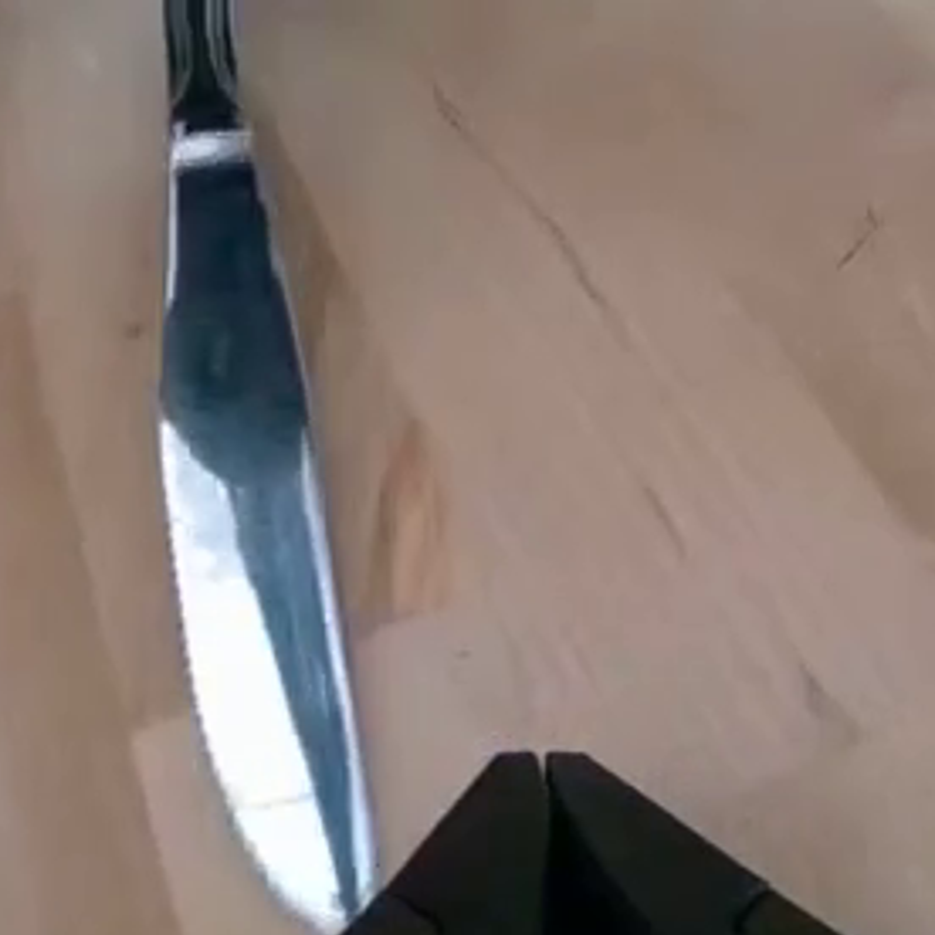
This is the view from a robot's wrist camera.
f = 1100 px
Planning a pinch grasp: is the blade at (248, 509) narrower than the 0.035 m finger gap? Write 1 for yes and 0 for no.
1
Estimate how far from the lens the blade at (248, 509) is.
5.4 in
